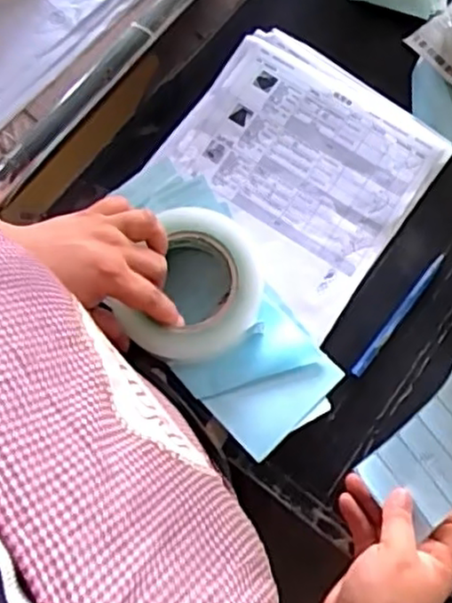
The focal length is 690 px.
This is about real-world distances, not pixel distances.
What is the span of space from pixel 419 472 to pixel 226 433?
0.155m

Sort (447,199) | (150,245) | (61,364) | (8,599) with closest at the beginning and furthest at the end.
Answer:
(8,599) → (61,364) → (150,245) → (447,199)

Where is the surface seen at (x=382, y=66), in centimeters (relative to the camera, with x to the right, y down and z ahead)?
(15.4, -23.2, 64.9)

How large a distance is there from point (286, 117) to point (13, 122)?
0.245 meters

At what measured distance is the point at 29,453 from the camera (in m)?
0.297

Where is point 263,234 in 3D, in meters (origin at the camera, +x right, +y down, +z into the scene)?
(0.034, -0.061, 0.614)

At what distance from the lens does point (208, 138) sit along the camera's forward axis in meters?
0.629

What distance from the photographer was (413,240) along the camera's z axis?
60.1 cm

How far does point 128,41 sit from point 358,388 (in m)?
0.356

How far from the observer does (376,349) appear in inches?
22.83

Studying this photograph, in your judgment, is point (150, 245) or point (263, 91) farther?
point (263, 91)

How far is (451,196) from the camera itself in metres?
0.611

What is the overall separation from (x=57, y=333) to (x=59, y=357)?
0.053ft

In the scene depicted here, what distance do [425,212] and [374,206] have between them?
0.047 metres

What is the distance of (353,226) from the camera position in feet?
2.003

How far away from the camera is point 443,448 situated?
524 mm

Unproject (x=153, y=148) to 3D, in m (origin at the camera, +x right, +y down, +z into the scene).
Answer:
(-0.068, -0.143, 0.635)

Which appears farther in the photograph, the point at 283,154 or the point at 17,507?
the point at 283,154

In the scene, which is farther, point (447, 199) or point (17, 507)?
point (447, 199)

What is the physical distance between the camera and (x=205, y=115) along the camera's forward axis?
2.072ft

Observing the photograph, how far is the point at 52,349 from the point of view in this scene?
0.346 metres

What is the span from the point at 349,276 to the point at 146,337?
7.23 inches

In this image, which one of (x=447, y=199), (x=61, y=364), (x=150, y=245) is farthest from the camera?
(x=447, y=199)
